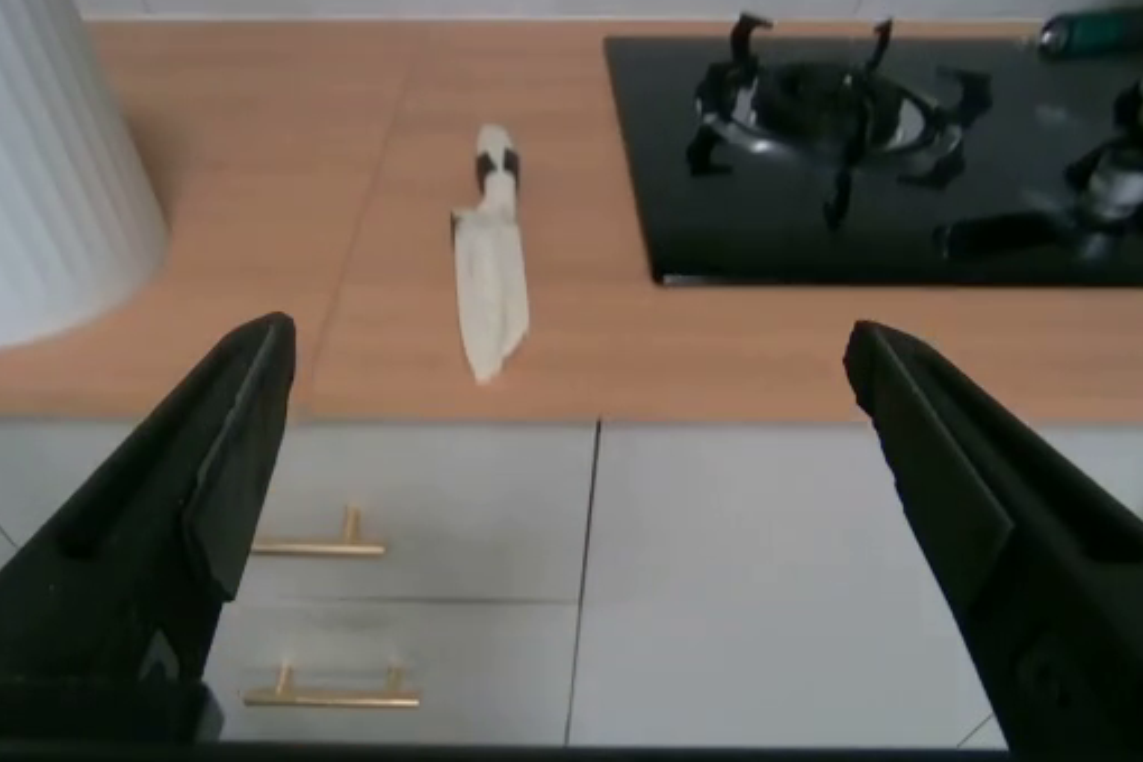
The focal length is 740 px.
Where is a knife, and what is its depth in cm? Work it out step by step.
Location: (489, 285)
Opposite edges: (453, 255), (520, 251)
Apparent span = √((520 − 453)² + (255 − 251)²) = 67 px
Real span ≈ 4.2 cm
Depth = focal length × real span / apparent span = 740 × 4.2 / 67 = 46.4 cm
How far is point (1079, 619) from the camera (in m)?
0.076
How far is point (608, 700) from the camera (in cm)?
73.7
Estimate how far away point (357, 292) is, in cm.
45.9
